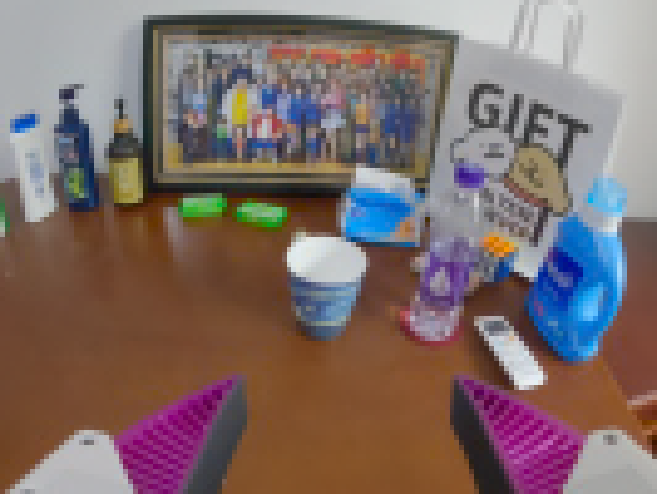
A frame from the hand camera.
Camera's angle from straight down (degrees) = 56°
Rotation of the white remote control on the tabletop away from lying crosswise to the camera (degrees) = 83°
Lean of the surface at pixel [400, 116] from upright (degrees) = 11°
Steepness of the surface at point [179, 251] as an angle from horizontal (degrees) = 0°
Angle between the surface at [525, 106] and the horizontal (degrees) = 90°
